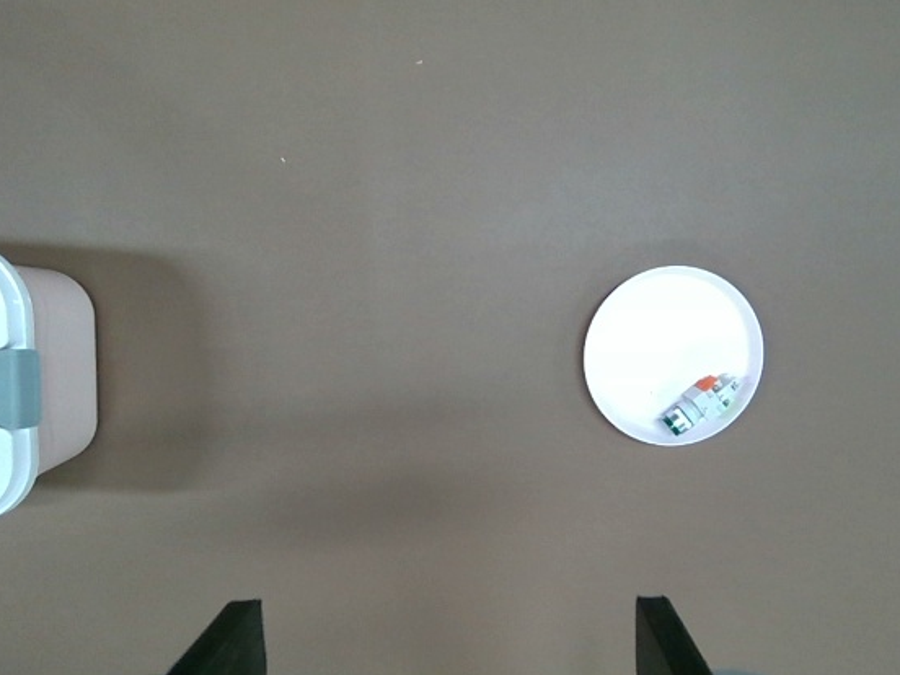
Question: Determine the physical width of the small white plate near (674, 328).
Answer: 18.3 centimeters

